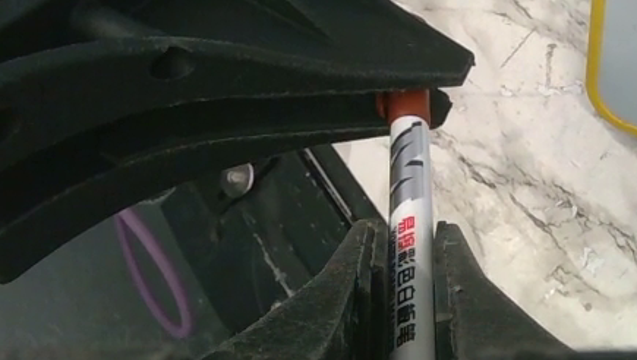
What's the distance from my viewpoint to the surface at x=174, y=271?
=> I'd say 515 millimeters.
Between the surface at x=574, y=211 and the surface at x=95, y=217, which is nearer the lens?
=> The surface at x=95, y=217 is closer to the camera.
whats closer to the camera the surface at x=425, y=305 or the surface at x=122, y=226
=> the surface at x=425, y=305
From the camera, how far is the surface at x=394, y=190?
=> Somewhere near 147 millimeters.
Could you estimate how far the surface at x=166, y=155 is from the camera?
=> Approximately 156 millimeters.
Tell me the distance between the surface at x=425, y=305 and the surface at x=394, y=190.
=> roughly 58 millimeters
